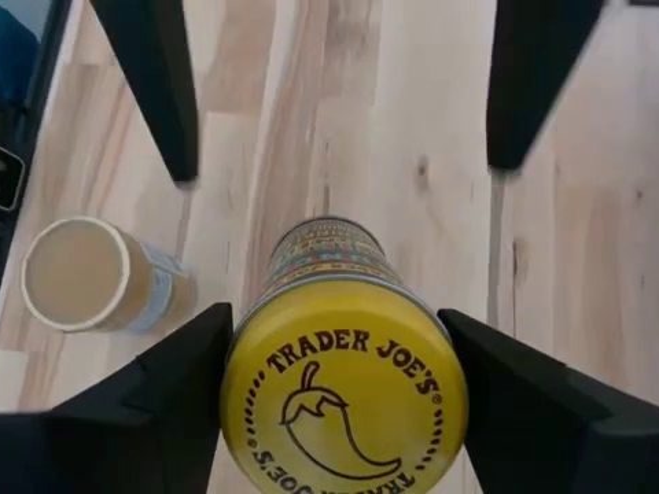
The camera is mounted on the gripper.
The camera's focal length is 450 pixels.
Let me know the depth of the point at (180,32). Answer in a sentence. The depth of the point at (180,32) is 10.7cm.
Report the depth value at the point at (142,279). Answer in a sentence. The estimated depth of the point at (142,279) from the camera is 22.7cm.
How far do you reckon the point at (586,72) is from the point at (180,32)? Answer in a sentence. The distance separating the point at (586,72) and the point at (180,32) is roughly 34.9cm.
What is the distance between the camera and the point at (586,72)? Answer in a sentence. The image puts the point at (586,72) at a depth of 35.4cm.
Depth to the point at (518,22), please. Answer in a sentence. The distance between the camera and the point at (518,22) comes out to 10.9cm.
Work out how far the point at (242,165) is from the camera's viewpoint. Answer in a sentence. The z-distance from the camera to the point at (242,165) is 34.3cm.
